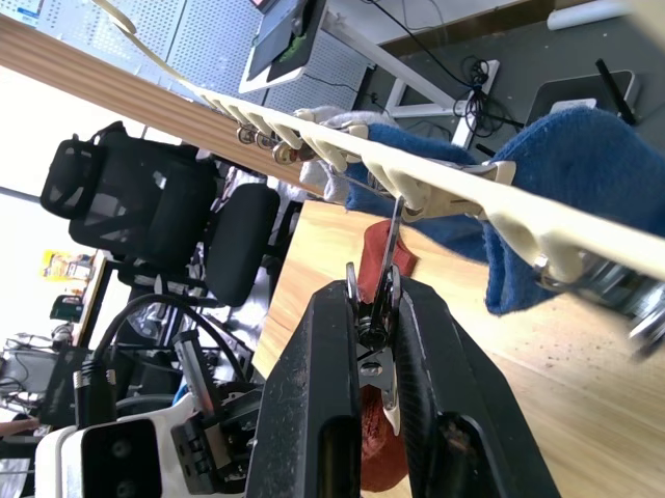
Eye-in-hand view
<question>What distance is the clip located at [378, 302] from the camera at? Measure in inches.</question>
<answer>3.8 in.</answer>
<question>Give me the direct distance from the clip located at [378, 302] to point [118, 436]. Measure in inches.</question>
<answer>5.5 in.</answer>
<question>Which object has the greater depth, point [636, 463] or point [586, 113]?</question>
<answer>Point [636, 463].</answer>
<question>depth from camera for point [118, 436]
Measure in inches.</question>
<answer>6.6 in.</answer>
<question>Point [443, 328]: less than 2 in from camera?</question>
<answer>No.</answer>
